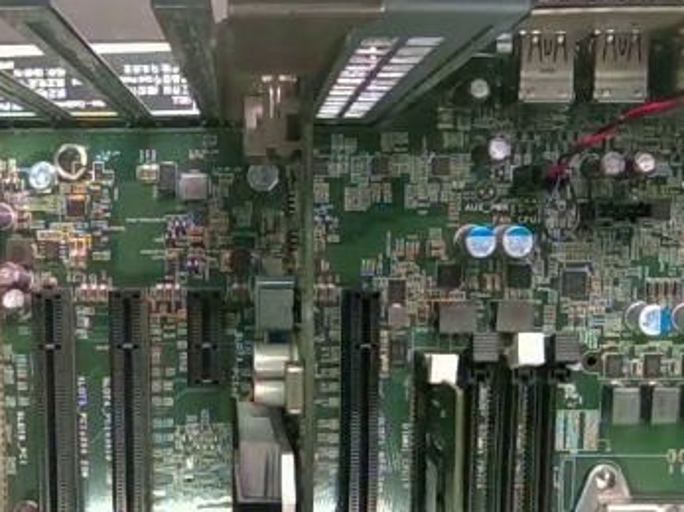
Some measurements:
Operator: Let me know the depth of the motherboard at (97, 243).
A) 99 millimeters
B) 141 millimeters
C) 201 millimeters
Robot: C
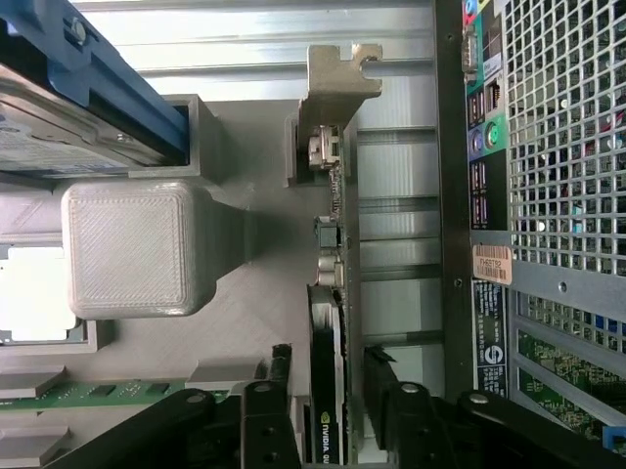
Operator: Let me know the depth of the gpu at (328, 410).
A) 144 millimeters
B) 470 millimeters
C) 214 millimeters
D) 317 millimeters
Robot: A
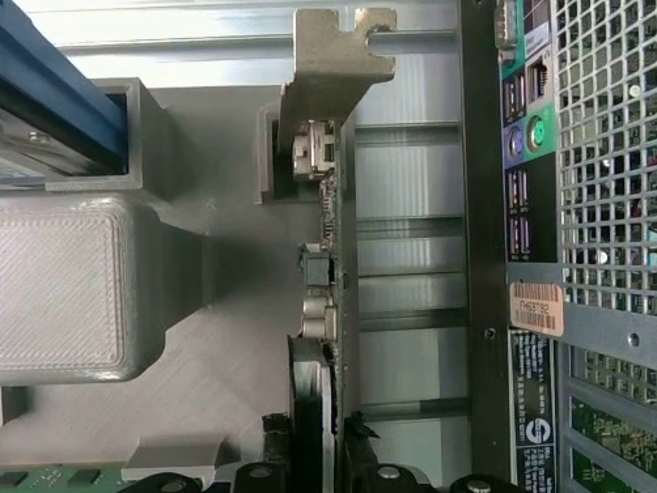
Operator: Let me know the depth of the gpu at (319, 283).
A) 281 millimeters
B) 1033 millimeters
C) 147 millimeters
D) 539 millimeters
Robot: C
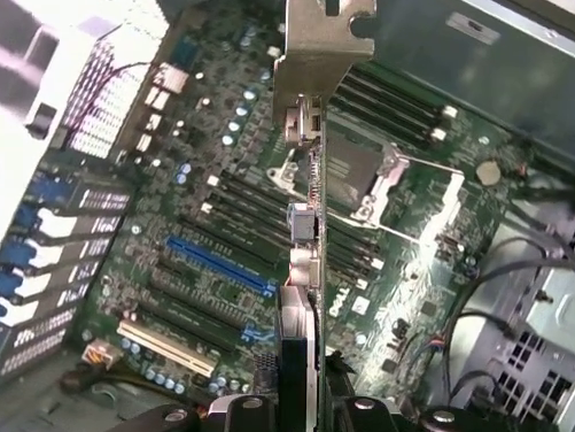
Operator: Let me know the depth of the spot at pixel (121, 92).
A) 538 millimeters
B) 348 millimeters
Robot: B
